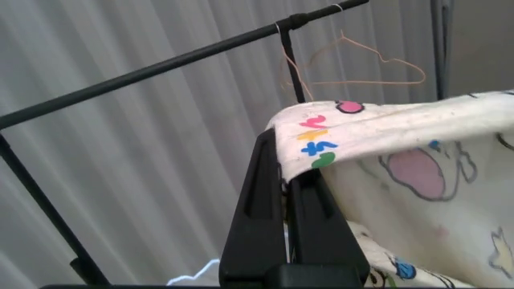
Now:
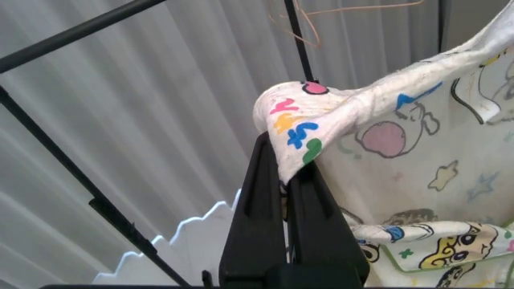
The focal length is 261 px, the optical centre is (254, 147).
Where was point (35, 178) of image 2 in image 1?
[23, 224]
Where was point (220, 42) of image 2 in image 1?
[228, 101]
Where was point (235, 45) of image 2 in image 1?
[242, 105]
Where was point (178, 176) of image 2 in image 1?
[172, 231]
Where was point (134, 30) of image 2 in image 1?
[149, 88]
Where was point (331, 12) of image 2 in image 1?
[335, 81]
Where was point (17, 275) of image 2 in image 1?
out of view
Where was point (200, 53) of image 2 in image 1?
[208, 111]
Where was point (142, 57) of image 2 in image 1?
[152, 111]
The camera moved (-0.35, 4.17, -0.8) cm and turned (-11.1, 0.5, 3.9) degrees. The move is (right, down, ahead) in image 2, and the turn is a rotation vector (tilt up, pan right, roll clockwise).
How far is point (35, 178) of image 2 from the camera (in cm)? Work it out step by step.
Match in image 1: (23, 224)
Lens distortion: small
Corrected for the turn = (23, 224) rotated by (11.1, -0.5, -3.9) degrees = (33, 187)
Parallax in y = 187 - 178 = 9 px, too small to triangulate
Depth: about 124.0 cm
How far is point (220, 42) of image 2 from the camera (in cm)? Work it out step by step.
Match in image 1: (228, 101)
Lens distortion: small
Corrected for the turn = (228, 101) rotated by (11.1, -0.5, -3.9) degrees = (219, 48)
Parallax in y = 48 - 42 = 6 px, too small to triangulate
Depth: about 125.8 cm
